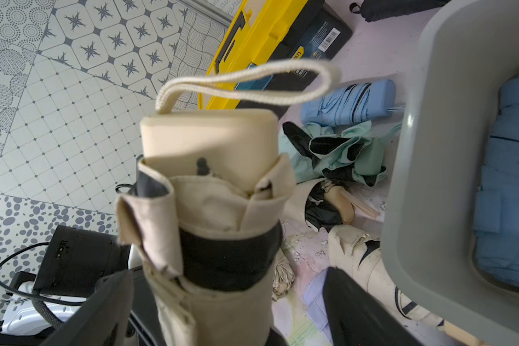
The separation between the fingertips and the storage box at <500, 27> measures 28.0 cm.
